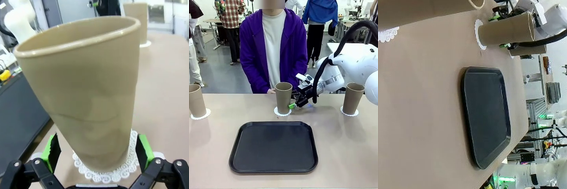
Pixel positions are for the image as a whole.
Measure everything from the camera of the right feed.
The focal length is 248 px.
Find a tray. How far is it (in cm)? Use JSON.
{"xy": [486, 116], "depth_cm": 74.1}
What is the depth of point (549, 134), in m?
2.848
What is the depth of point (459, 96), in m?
0.576
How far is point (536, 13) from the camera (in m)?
0.754
